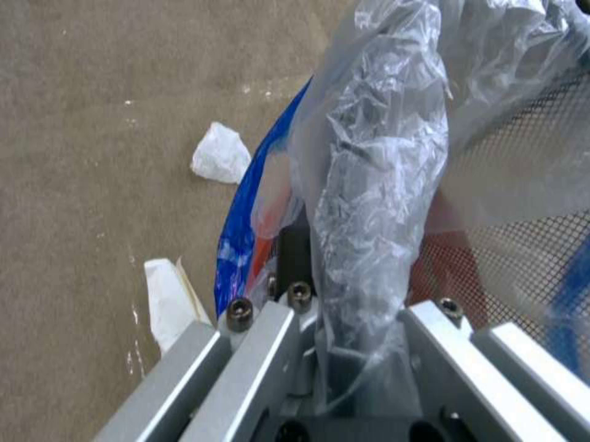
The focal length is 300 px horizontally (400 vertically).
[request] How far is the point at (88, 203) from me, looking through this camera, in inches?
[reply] 16.6
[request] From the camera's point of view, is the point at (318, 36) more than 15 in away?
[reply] Yes
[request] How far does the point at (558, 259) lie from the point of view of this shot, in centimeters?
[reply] 19.1
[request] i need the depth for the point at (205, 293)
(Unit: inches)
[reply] 17.7
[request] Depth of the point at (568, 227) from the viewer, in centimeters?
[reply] 18.2
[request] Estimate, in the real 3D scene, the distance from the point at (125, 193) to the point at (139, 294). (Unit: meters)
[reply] 0.119
